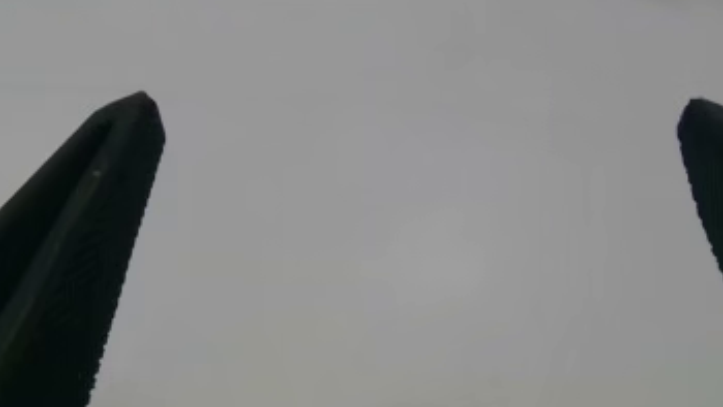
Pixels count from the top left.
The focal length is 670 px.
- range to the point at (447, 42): 36.8 cm
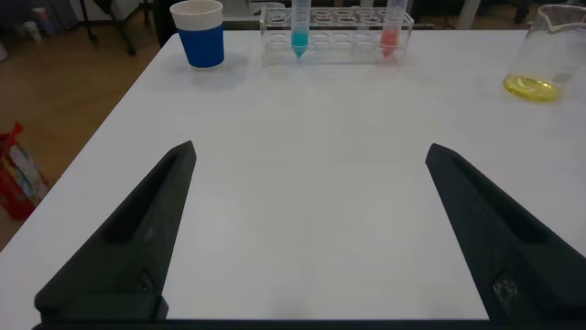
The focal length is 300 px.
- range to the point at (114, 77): 200.2 cm
